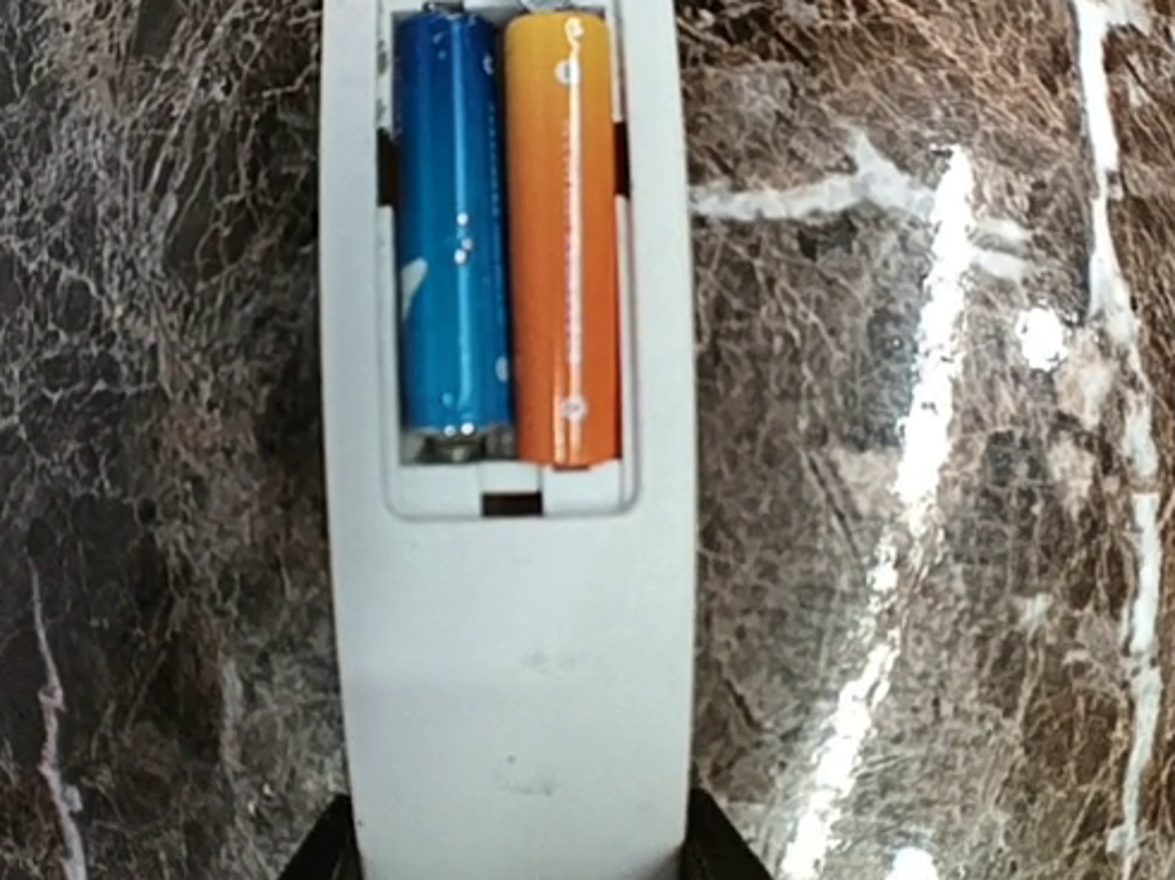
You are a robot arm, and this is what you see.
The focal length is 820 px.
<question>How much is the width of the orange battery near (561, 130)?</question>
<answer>It measures about 1.0 cm.</answer>
